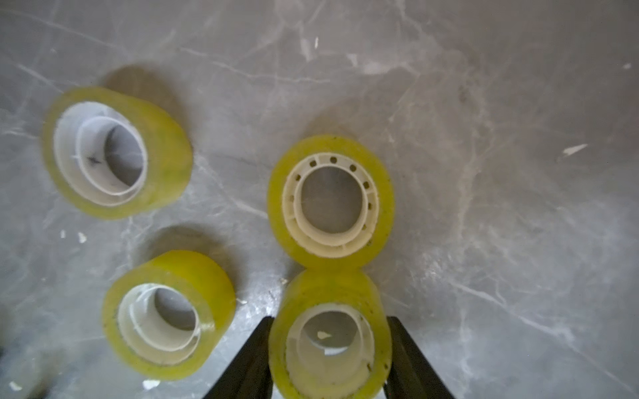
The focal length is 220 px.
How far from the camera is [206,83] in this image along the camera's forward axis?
0.093 meters

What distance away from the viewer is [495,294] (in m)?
0.100

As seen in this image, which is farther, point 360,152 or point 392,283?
point 392,283

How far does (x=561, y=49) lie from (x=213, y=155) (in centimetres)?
14.2

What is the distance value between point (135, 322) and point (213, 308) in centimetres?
3.9

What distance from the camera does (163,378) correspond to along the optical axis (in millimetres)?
96

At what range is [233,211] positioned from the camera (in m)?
0.101

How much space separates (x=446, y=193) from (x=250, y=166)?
8.4 cm

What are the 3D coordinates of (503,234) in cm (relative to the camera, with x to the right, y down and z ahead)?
(7.5, 1.3, 9.6)

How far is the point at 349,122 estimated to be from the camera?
0.092m

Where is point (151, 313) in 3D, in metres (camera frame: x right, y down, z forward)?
(-0.082, 0.049, 0.105)

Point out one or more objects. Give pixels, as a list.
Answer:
- yellowish-green transparent tape roll (330, 339)

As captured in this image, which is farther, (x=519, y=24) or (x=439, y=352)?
(x=439, y=352)

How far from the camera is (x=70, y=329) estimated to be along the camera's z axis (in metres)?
0.117

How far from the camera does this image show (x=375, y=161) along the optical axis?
0.081m

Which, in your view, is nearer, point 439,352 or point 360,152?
point 360,152

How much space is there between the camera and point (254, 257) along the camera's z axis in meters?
0.104
